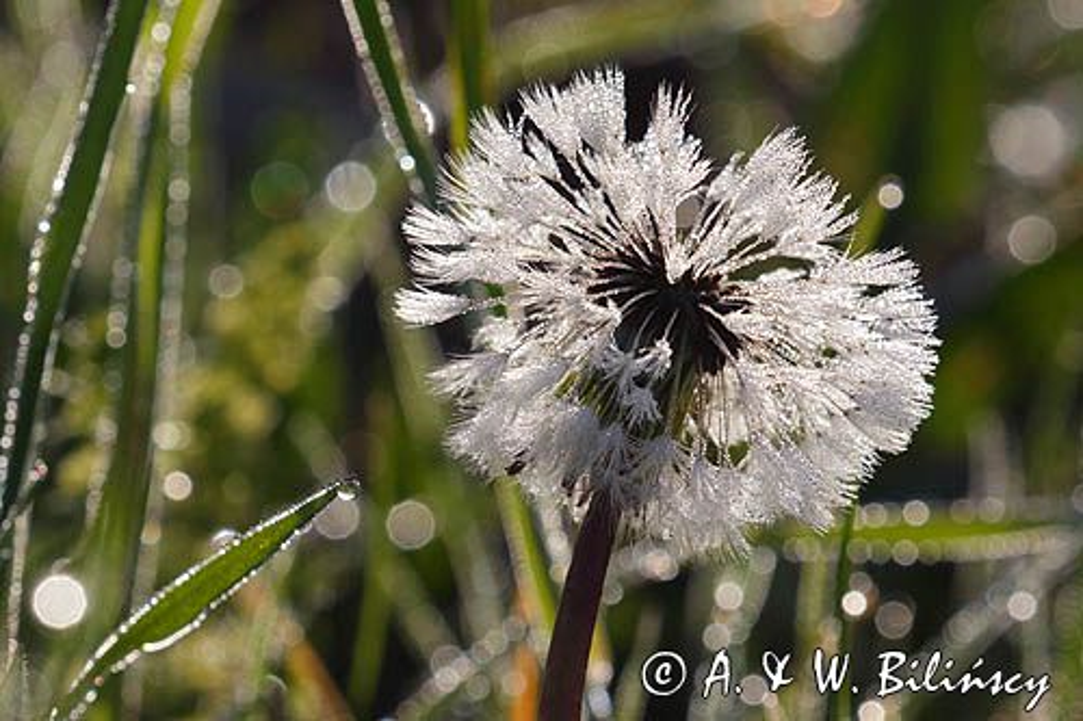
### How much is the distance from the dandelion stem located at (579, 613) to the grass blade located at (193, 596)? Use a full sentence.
From the dandelion stem located at (579, 613) to the grass blade located at (193, 596) it is 2.9 cm.

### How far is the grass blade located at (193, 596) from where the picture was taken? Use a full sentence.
The depth of the grass blade located at (193, 596) is 21.7 cm.

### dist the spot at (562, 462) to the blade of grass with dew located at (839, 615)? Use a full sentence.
The segment joining the spot at (562, 462) and the blade of grass with dew located at (839, 615) has a length of 3.6 cm.

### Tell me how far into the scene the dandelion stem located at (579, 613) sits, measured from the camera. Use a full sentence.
The estimated depth of the dandelion stem located at (579, 613) from the camera is 20.9 cm.

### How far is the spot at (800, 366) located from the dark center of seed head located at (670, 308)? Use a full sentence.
The estimated distance from the dark center of seed head located at (670, 308) to the spot at (800, 366) is 1.1 cm.

